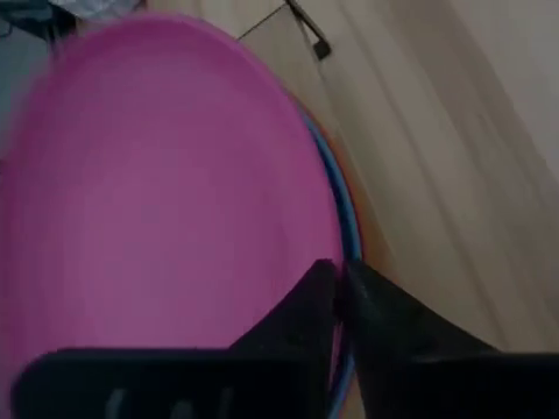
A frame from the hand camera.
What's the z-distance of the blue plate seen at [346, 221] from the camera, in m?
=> It's 0.119 metres away.
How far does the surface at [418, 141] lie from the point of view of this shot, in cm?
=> The camera is 19.2 centimetres from the surface at [418, 141].
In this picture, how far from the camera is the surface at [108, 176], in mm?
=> Around 180 millimetres.
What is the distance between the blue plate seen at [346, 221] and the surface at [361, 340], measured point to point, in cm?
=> Somewhere around 4.4 centimetres.
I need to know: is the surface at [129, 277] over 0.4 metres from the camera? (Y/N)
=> N
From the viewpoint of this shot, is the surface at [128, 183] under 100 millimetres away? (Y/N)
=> N
